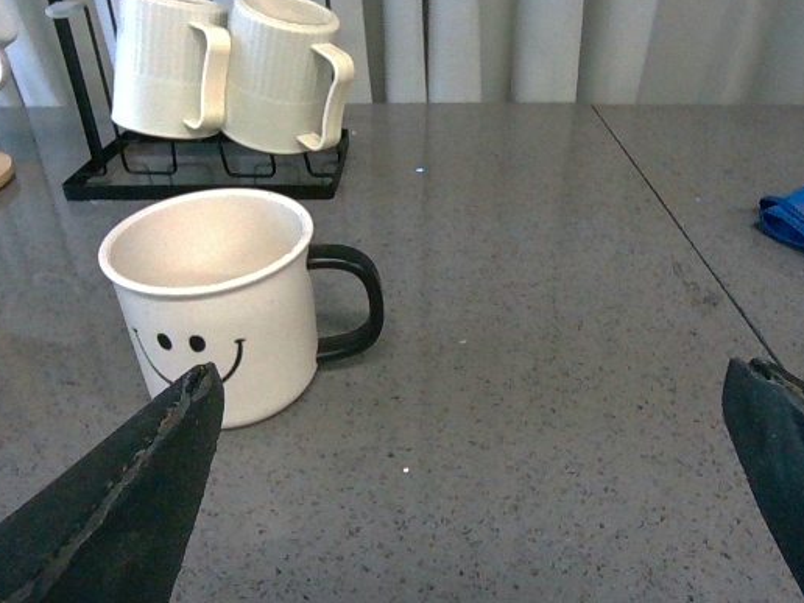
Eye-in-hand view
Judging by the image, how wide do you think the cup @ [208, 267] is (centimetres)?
11.0 cm
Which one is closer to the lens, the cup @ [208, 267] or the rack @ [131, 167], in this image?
the cup
